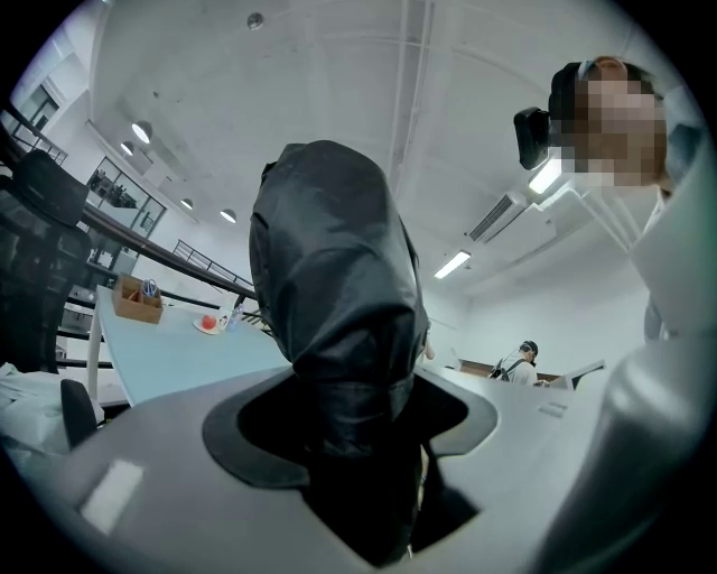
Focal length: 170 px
Query: Work out how far the umbrella at <335, 303> is from the camera's viewpoint. Answer in centimetres. Leave out the unit.
Result: 7.5
Query: How far is the point at <374, 343> from me, looking through this camera, in centimetres? Leave out the unit.
Result: 7.3
Query: dist the point at <232, 185> to the point at <374, 343>, in centimetres? Leave out the unit.
Result: 598.9
Query: From where the camera sits, does the point at <232, 185> lie nearer than the point at <282, 216>? (yes/no)
Result: No
Query: What's the depth of the point at <205, 292> in this frame, in centimetres? Leave out the unit.
Result: 395.2
Query: Estimate the camera's range to the point at <226, 243>. Answer in centimetres. Leave out the unit.
Result: 472.4
Query: The point at <484, 238> — depth, in centimetres? Leave out the unit.
Result: 203.2
